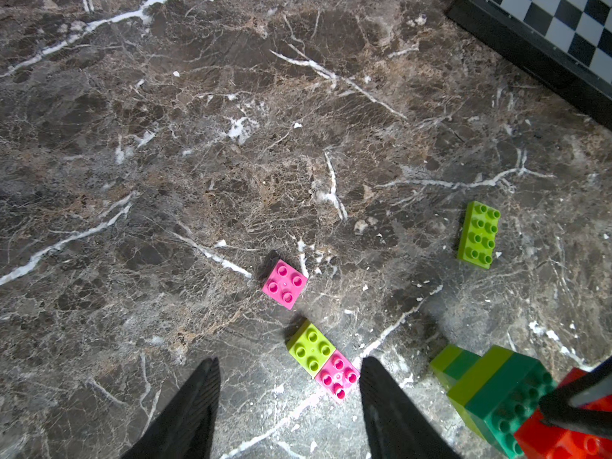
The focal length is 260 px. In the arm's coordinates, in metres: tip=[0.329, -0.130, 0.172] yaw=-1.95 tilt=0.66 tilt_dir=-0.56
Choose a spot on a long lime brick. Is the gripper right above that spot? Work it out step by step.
Long lime brick: pixel (478, 234)
Where the gripper would land: (263, 310)
Error right in the image ≈ 0.230 m
Error up in the image ≈ 0.071 m
Image right, in the arm's axes = (cos(yaw), sin(yaw)) = (cos(-1.95), sin(-1.95)) = (-0.370, -0.929)
Image up, in the arm's axes = (-sin(yaw), cos(yaw)) = (0.929, -0.370)
Move = error right × image right + error up × image up = 0.230 × (-0.370, -0.929) + 0.071 × (0.929, -0.370) = (-0.019, -0.240) m
New position = tip + move = (0.329, -0.130) + (-0.019, -0.240) = (0.310, -0.370) m
Distance to move = √((-0.019)² + (-0.240)²) = 0.241 m
Lined up (within 0.02 m)? 0.241 ≥ 0.02, so no
